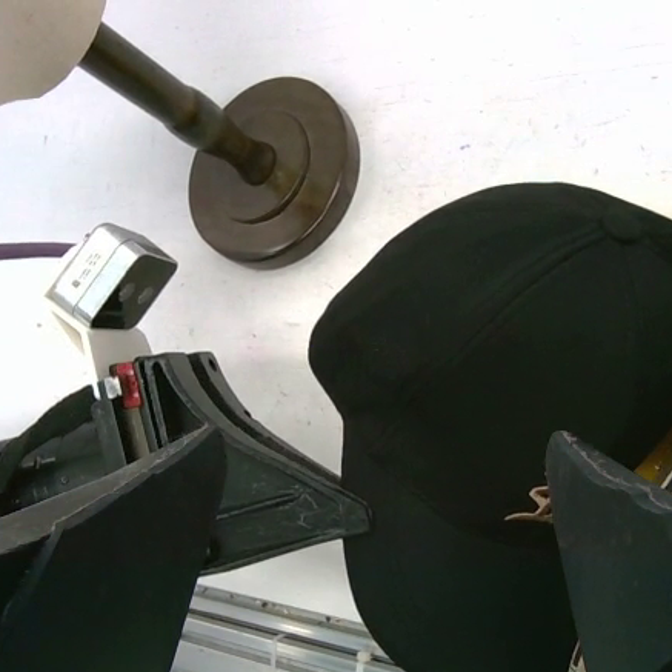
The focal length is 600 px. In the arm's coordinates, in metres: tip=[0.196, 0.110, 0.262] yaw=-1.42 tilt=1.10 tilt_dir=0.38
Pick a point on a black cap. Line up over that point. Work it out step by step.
Black cap: pixel (518, 400)
Going straight down, the gripper lands at: (516, 460)
Offset right in the image ≈ 0.004 m
Offset up in the image ≈ 0.025 m
Image right, in the arm's axes = (cos(yaw), sin(yaw)) = (cos(-1.42), sin(-1.42)) = (0.150, -0.989)
Image up, in the arm's axes = (-sin(yaw), cos(yaw)) = (0.989, 0.150)
Move = offset right × image right + offset up × image up = 0.004 × (0.150, -0.989) + 0.025 × (0.989, 0.150) = (0.025, 0.000) m
New position = tip + move = (0.196, 0.110) + (0.025, 0.000) = (0.221, 0.110) m
Length of the move = √(0.025² + 0.000²) = 0.025 m
Lined up before moving (within 0.02 m)? 0.025 ≥ 0.02, so no
